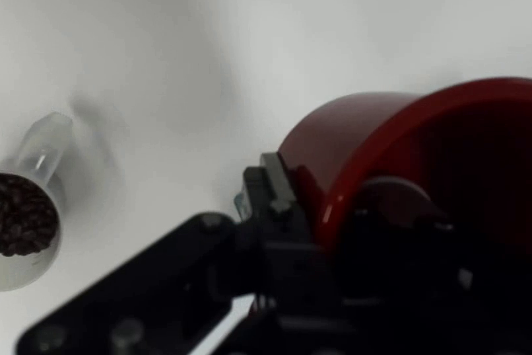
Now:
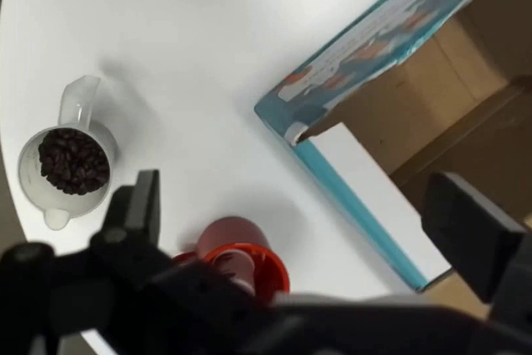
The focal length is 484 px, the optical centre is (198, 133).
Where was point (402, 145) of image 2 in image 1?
hidden
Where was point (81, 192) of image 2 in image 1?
[8, 252]
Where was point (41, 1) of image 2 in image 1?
[24, 9]
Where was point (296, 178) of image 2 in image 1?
hidden
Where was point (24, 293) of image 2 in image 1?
on the gripper
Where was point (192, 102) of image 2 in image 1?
[168, 172]
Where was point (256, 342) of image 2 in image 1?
on the gripper
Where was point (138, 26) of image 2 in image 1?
[131, 71]
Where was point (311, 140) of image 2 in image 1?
hidden
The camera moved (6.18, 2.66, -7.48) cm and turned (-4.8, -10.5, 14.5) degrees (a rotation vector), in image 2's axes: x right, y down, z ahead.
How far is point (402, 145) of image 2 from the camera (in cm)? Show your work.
In image 1: hidden, so can't triangulate
Depth by eye ≈ 48.8 cm
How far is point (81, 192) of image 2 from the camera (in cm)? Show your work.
In image 1: (8, 252)
Lens distortion: small
With the camera's turn undone = (8, 252) rotated by (4.8, 10.5, -14.5) degrees = (134, 236)
Shift in x = 134 - 81 = 53 px
Pixels from centre = 134 - 198 = -64 px
Depth = (focal length * move right - pixels from centre * move ahead) / shift = (484 * 6.18 - (-64) * (-7.48)) / 53 = (2991.12 - 478.72) / 53 = 2512.4 / 53 = 47.4 cm
